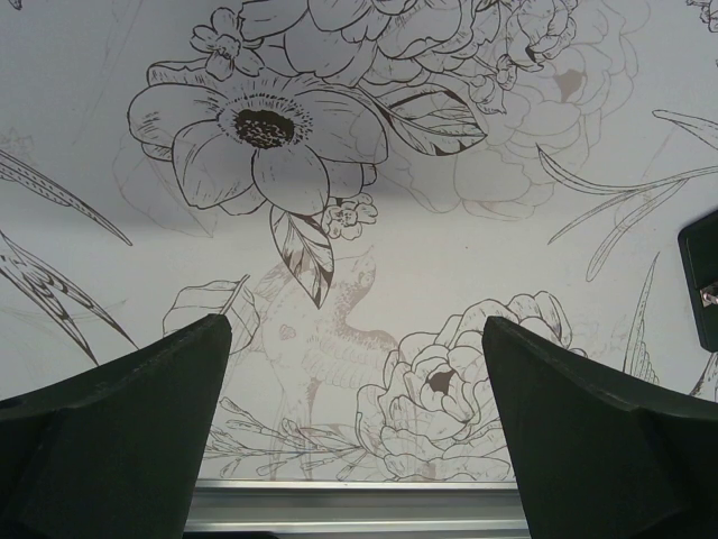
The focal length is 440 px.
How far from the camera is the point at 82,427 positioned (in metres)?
0.074

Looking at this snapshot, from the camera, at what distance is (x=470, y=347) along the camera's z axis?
23.0 centimetres

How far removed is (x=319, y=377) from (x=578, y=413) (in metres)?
0.156

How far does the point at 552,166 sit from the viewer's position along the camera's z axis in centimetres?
19.9

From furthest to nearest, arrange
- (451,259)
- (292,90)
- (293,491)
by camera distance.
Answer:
(293,491), (451,259), (292,90)

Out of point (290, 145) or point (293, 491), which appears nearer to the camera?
point (290, 145)

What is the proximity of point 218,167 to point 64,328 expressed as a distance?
0.331ft

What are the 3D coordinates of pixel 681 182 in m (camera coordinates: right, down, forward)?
(0.157, -0.043, 0.212)

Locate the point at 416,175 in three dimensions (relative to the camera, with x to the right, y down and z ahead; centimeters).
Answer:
(2.5, -4.1, 19.1)

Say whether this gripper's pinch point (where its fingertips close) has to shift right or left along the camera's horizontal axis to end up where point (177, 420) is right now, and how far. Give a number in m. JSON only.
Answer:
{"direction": "left", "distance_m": 0.040}

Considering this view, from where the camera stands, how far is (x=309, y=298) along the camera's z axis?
20.6cm

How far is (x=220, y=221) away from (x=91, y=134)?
0.057 m

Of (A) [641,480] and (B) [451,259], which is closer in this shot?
(A) [641,480]

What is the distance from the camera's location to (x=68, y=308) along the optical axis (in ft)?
0.623

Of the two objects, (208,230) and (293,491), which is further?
(293,491)

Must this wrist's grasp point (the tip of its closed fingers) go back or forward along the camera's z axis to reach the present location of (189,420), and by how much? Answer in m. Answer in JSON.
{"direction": "back", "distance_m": 0.032}

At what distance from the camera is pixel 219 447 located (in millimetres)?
231

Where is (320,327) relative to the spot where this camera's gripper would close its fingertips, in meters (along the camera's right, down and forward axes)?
(-0.013, 0.009, 0.063)

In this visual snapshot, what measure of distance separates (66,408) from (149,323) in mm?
134

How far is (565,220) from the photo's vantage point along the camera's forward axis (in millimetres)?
210

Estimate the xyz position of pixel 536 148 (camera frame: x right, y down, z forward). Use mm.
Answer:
(79, -54, 195)

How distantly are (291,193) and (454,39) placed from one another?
3.54 inches

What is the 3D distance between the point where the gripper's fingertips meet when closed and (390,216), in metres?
0.066

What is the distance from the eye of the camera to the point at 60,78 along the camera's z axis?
0.516 feet

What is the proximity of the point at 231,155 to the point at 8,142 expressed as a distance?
8.1 cm

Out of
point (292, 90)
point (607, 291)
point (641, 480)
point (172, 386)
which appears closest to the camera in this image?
point (641, 480)

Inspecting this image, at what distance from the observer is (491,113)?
186 millimetres
